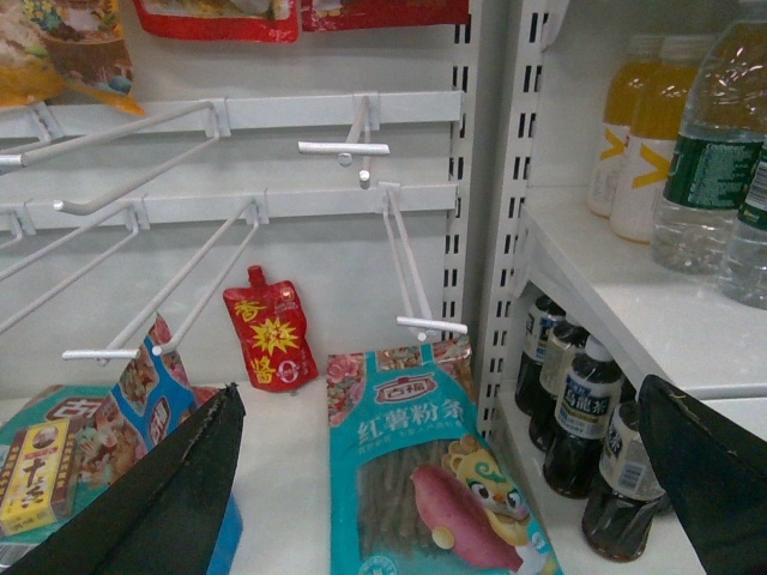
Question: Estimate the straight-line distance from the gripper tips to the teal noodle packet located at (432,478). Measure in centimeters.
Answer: About 39.7 cm.

